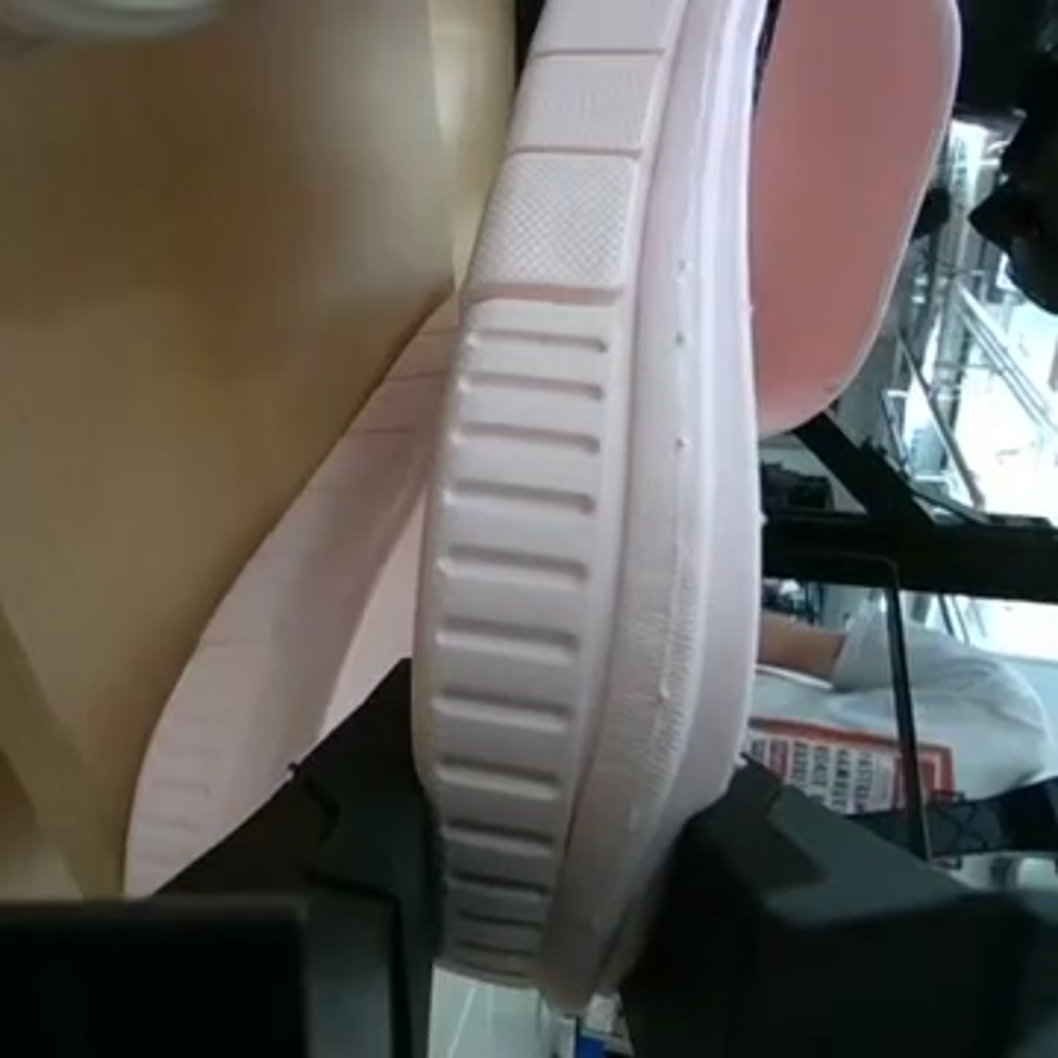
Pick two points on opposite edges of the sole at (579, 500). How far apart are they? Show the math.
Actual size: about 2.5 cm
Edges: (434, 493), (756, 510)
Apparent size = sqrt((756 - 434)^2 + (510 - 493)^2) = 322 px
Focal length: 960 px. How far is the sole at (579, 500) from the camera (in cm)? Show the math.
Distance from the camera = focal length * actual size / apparent size = 960 * 2.5 / 322 = 7.5 cm
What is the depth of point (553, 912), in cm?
7.9
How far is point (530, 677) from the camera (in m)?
0.073
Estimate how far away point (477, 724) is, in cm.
7.4
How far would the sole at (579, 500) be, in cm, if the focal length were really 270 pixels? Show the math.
Distance from the camera = focal length * actual size / apparent size = 270 * 2.5 / 322 = 2.1 cm
